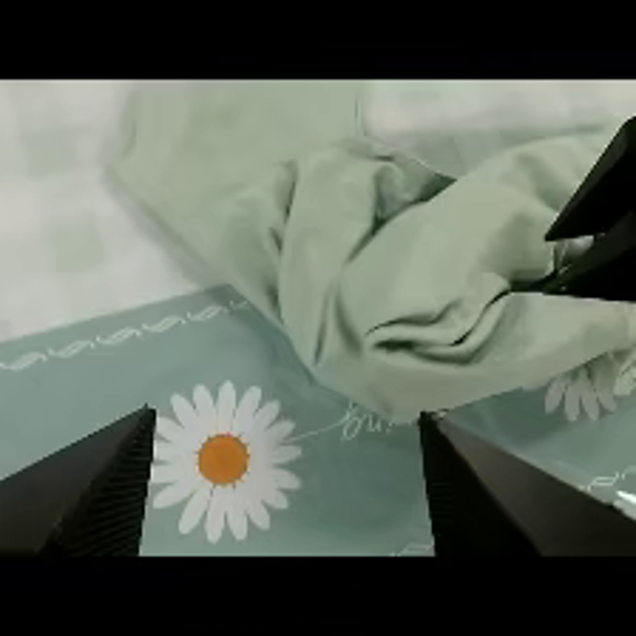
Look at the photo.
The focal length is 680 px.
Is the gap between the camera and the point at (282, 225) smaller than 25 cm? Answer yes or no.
No.

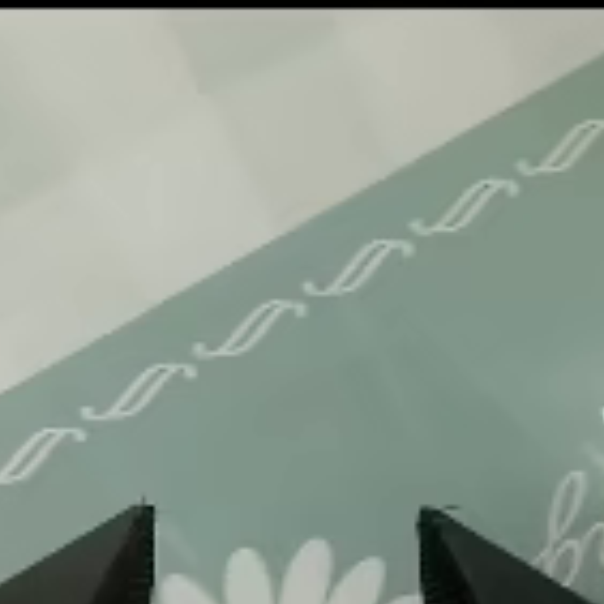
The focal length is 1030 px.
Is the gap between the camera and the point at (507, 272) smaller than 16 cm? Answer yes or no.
No.

